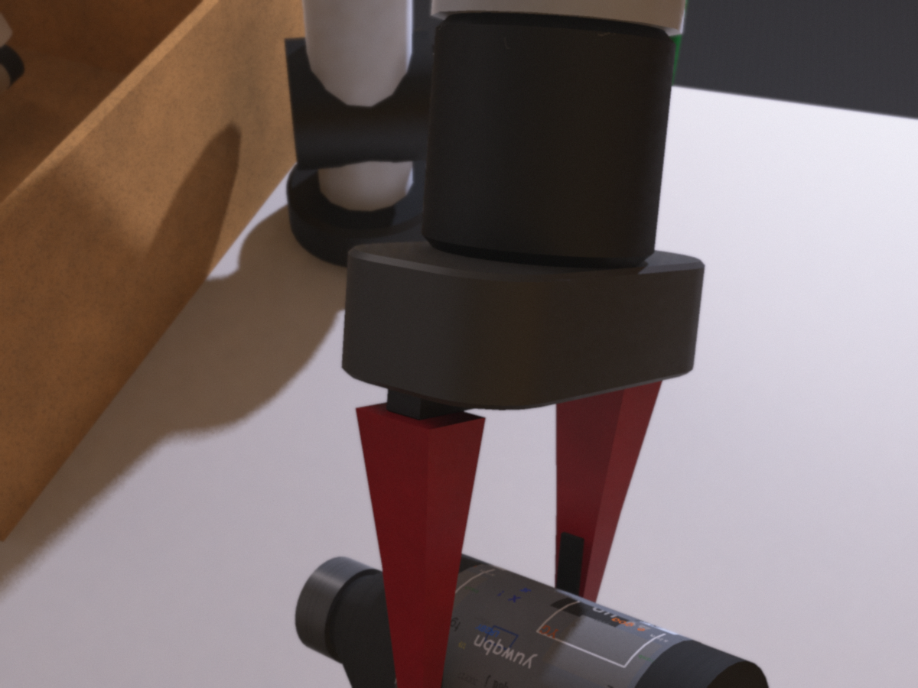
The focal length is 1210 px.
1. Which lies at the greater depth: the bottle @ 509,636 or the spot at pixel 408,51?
The spot at pixel 408,51.
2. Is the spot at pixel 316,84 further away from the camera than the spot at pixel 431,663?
Yes.
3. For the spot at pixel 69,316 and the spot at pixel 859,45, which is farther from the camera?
The spot at pixel 859,45.
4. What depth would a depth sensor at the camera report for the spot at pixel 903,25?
237.4 cm.
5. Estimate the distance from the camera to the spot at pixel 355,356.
28.8 cm.
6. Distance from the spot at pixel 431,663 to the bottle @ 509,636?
2.1 cm.
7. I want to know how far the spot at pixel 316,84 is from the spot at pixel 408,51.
5.8 cm.
